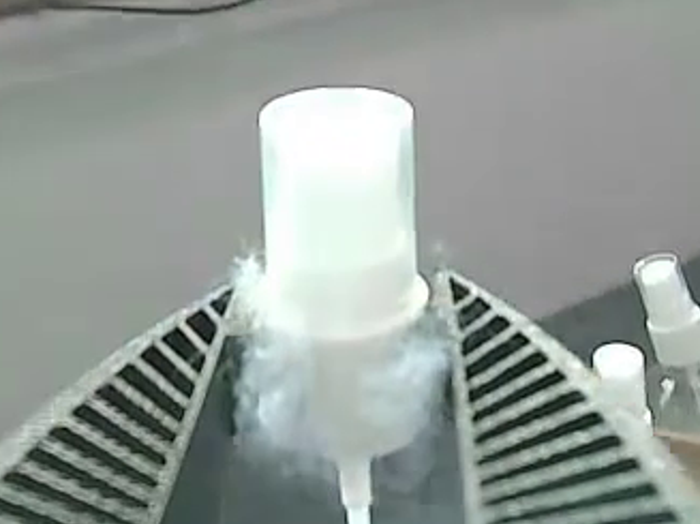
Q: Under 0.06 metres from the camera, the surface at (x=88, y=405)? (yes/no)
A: No
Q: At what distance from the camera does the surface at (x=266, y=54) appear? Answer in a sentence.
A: Its depth is about 0.48 metres.
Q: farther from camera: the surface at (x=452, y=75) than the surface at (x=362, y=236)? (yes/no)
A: Yes
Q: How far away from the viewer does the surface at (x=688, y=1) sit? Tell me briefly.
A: Somewhere near 0.63 metres.
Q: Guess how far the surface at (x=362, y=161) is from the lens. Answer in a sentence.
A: I'd say 0.11 metres.
